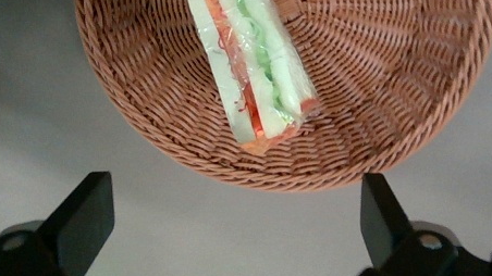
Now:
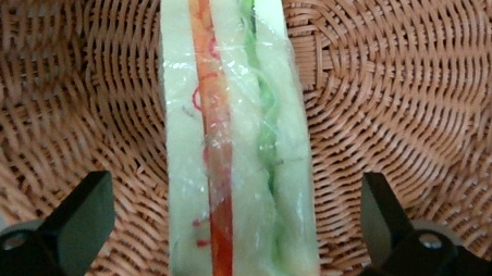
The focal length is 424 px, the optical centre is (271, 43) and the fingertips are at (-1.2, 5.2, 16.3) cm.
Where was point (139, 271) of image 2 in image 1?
[213, 142]
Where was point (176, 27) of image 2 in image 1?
[198, 7]
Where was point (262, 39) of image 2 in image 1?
out of view
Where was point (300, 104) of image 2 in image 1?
[278, 29]
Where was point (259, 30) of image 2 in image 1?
out of view
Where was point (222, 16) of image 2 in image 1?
out of view
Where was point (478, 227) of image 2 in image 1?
[406, 107]
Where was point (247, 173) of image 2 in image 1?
[254, 70]
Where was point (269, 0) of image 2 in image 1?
out of view
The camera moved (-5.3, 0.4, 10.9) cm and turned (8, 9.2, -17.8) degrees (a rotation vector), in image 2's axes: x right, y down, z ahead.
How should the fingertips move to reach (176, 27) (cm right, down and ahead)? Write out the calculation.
Same point in image 1: (198, 7)
Lens distortion: small
Corrected for the turn = (198, 7) rotated by (-8, -9.2, 17.8) degrees = (133, 33)
Shift in x = 133 − 176 = -43 px
Pixels from centre = 133 − 271 = -138 px
Depth = (focal length × move right − pixels from centre × move ahead) ÷ shift = (424 × (-5.3) − (-138) × 10.9) ÷ (-43) = (-2247.2 − (-1504.2)) ÷ (-43) = -743 ÷ (-43) = 17.3 cm
Right of the camera = (x − centre x) × depth ÷ focal length = (176 − 271) × 17.3 ÷ 424 = -3.9 cm
Down from the camera = (y − centre y) × depth ÷ focal length = (27 − 43) × 17.3 ÷ 424 = -0.7 cm
From the fingertips = (right, down, depth) − fingertips = (-3.9, -0.7, 17.3) − (-1.2, 5.2, 16.3) = (-2.7, -5.9, 1.0) cm
Would closing now pinch that exact spot? no
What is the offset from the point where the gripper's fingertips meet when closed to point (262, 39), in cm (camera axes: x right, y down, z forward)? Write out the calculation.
Same point in image 1: out of view, so can't triangulate
Estimated depth ≈ 16.6 cm
Right of the camera = (x − centre x) × depth ÷ focal length = (262 − 271) × 16.6 ÷ 424 = -0.4 cm
Down from the camera = (y − centre y) × depth ÷ focal length = (39 − 43) × 16.6 ÷ 424 = -0.2 cm
From the fingertips = (right, down, depth) − fingertips = (-0.4, -0.2, 16.6) − (-1.2, 5.2, 16.3) = (0.8, -5.4, 0.3) cm
Would closing now pinch that exact spot? no
